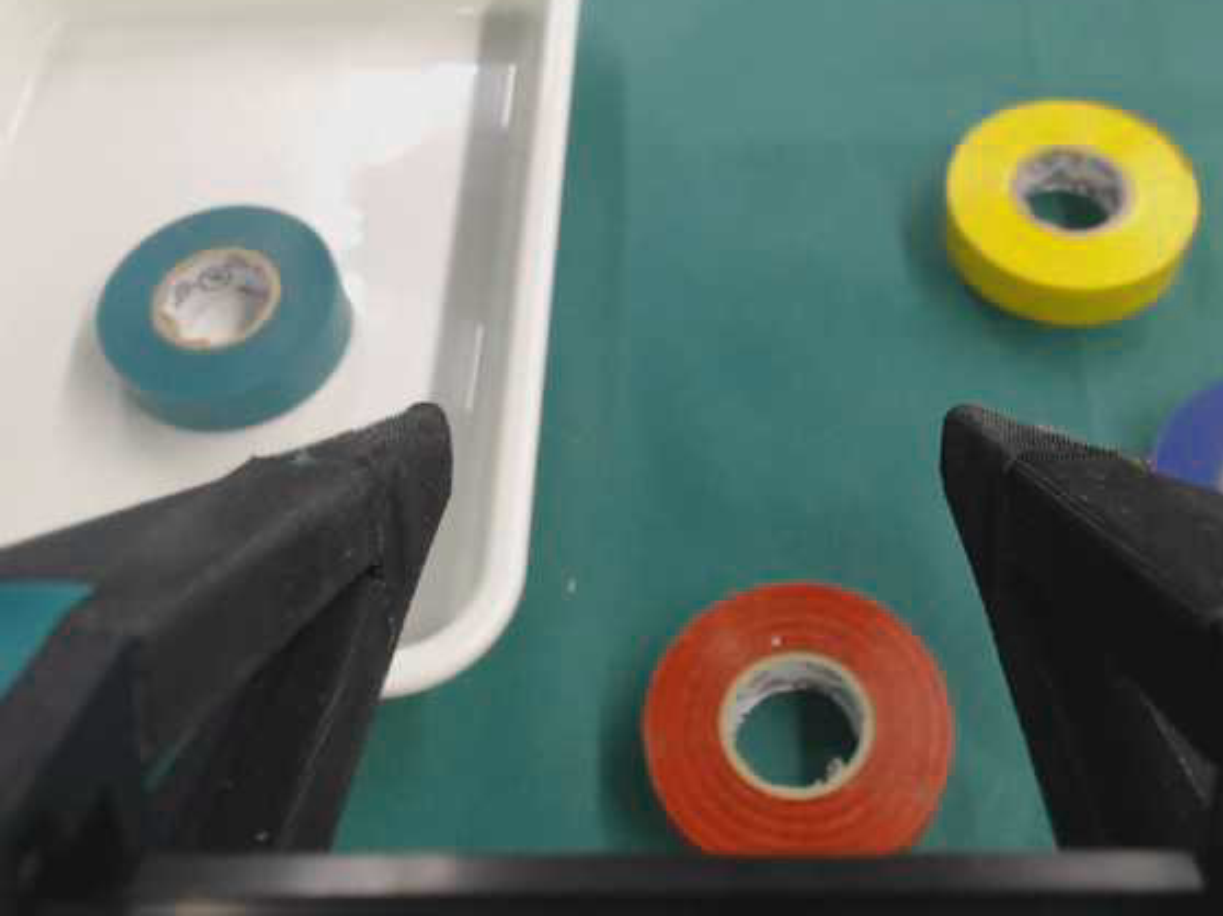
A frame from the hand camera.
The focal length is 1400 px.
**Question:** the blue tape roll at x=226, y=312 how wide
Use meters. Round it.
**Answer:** Around 0.07m across.

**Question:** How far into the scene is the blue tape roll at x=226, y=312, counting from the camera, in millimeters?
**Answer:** The camera is 430mm from the blue tape roll at x=226, y=312.

